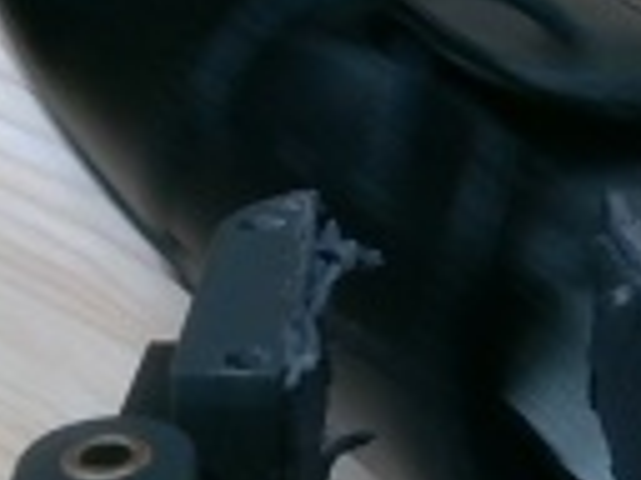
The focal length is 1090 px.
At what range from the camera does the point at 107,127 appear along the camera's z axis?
21.1 cm

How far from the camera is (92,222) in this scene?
0.256 metres

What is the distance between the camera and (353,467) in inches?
8.66

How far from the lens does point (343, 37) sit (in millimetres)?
168

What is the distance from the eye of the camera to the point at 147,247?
0.820ft

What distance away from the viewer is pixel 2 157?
27.0 cm

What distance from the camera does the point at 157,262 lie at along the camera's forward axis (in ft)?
0.814

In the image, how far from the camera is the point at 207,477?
0.075 m

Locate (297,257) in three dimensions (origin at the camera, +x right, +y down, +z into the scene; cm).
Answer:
(-0.2, 0.1, 8.9)

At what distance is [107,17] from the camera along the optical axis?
0.676ft

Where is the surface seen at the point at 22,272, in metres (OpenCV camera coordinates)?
(-0.069, 0.008, 0.258)
